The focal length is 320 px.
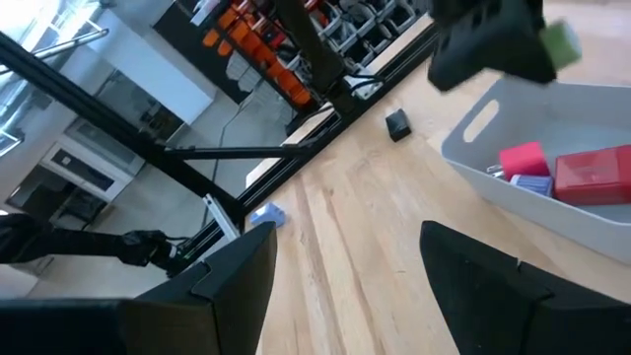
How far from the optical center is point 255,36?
2579mm

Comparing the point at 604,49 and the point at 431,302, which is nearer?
the point at 431,302

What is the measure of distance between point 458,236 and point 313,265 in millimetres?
436

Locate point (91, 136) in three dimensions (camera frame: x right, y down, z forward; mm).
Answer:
(-3452, -670, 4833)

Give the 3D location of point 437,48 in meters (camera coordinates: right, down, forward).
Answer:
(0.075, -0.082, 0.198)

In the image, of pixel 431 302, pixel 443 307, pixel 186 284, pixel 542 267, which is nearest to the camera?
pixel 186 284

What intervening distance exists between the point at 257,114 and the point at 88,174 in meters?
2.882

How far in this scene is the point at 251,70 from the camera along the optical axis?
2.751 meters

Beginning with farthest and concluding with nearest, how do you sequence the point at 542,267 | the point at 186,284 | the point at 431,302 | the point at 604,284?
the point at 431,302
the point at 542,267
the point at 604,284
the point at 186,284

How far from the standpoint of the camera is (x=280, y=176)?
2.440ft

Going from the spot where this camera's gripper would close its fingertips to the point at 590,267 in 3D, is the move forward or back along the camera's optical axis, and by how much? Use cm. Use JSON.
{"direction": "forward", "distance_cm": 15.7}

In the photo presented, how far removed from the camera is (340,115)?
709 millimetres

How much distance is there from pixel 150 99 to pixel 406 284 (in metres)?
5.592

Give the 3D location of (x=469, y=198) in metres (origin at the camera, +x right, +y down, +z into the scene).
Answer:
(0.185, 0.022, 0.385)

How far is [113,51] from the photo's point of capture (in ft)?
15.024

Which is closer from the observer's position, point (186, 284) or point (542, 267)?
point (186, 284)

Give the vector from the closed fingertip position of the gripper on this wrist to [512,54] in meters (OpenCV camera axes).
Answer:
(0.093, -0.085, 0.059)

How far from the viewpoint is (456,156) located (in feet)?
1.186

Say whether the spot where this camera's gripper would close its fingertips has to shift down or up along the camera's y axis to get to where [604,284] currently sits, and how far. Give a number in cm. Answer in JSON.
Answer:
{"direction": "down", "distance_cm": 6.5}

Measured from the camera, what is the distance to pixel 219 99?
16.802 feet

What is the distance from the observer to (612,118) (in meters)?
0.310

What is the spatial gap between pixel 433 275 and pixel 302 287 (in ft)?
1.391

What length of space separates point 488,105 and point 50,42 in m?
5.717

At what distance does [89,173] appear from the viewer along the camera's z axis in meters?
4.850

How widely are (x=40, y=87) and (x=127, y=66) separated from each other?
5015 mm

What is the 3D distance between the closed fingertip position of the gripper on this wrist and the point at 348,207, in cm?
43.0

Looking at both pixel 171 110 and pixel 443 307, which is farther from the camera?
pixel 171 110
